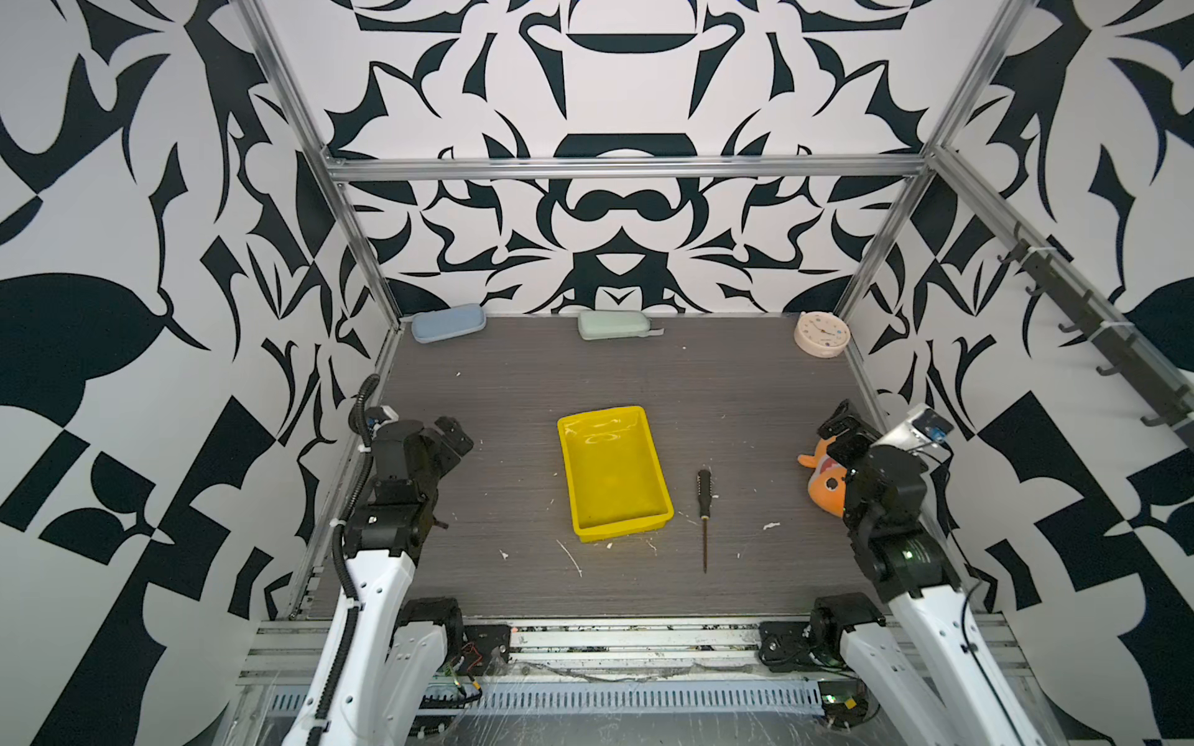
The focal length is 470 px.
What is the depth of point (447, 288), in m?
1.212
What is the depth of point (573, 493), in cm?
84.9
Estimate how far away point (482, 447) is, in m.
0.994
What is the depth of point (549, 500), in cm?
91.7
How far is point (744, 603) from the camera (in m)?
0.802
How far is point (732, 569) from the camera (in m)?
0.838
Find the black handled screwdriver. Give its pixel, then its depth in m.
(703, 482), 0.923 m
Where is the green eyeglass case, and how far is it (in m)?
(592, 326), 1.171 m
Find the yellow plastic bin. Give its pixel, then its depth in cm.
(615, 485), 93.0 cm
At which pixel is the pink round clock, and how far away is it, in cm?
(821, 334), 116.5 cm
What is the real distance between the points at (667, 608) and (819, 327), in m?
0.768
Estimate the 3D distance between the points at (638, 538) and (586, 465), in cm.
17.9
